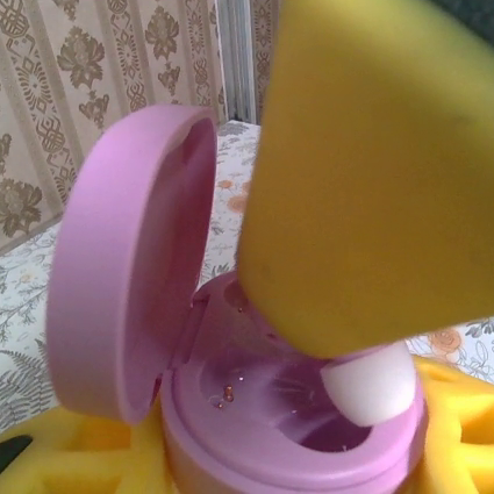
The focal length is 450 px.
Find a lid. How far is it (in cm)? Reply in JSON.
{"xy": [135, 223], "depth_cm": 4.4}
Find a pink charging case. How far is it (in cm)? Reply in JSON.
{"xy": [253, 424], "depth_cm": 5.6}
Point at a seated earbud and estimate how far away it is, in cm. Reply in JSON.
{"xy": [370, 384], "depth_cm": 6.4}
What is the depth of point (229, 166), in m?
0.647
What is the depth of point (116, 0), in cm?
57.2
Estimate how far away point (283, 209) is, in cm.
4.3
